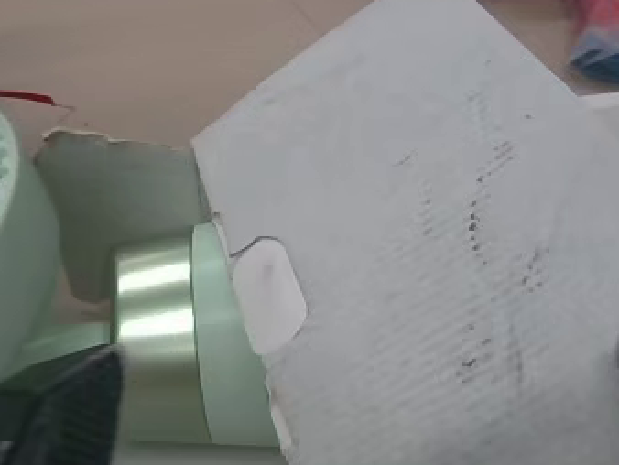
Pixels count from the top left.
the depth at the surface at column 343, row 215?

approx. 0.142 m

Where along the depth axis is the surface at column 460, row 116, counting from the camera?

approx. 0.141 m

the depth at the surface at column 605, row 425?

approx. 0.093 m

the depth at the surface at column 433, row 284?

approx. 0.120 m

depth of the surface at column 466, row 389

approx. 0.106 m

